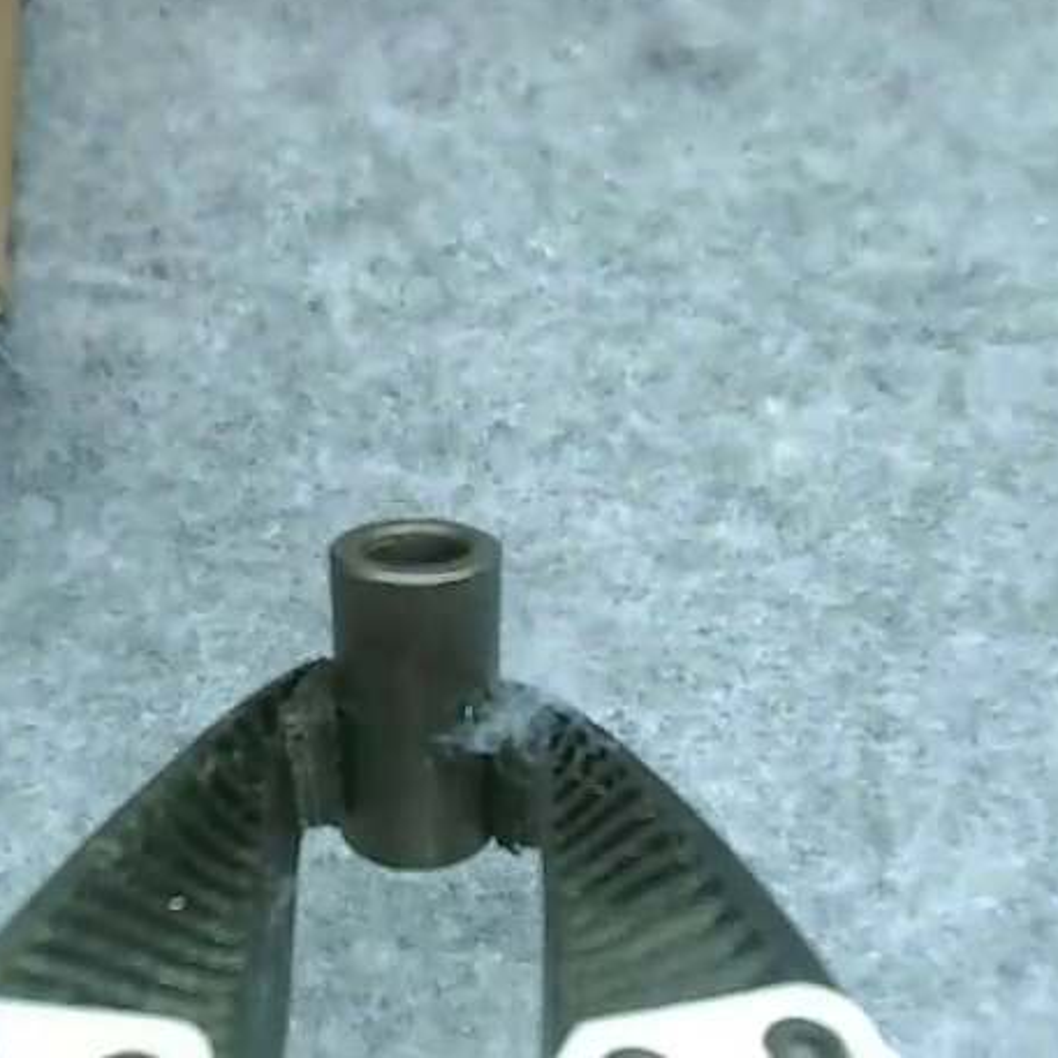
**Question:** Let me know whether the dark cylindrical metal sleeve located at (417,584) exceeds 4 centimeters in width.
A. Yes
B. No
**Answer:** B.

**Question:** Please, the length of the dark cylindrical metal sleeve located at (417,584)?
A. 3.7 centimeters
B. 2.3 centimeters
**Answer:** A.

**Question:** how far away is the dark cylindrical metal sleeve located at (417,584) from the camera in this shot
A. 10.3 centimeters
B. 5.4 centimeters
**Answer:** A.

